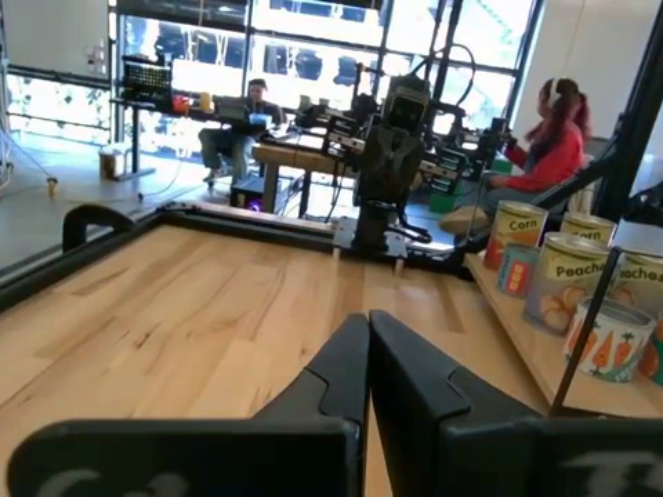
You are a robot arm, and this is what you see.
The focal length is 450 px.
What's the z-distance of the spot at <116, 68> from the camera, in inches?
160.0 inches.
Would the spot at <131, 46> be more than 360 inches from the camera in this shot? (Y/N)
N.
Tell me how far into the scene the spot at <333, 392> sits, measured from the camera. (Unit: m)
0.066 metres.
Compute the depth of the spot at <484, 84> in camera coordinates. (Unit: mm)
3688 millimetres.
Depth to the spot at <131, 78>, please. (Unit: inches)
153.7 inches.
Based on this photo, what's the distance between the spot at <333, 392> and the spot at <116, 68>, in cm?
476.2 centimetres.
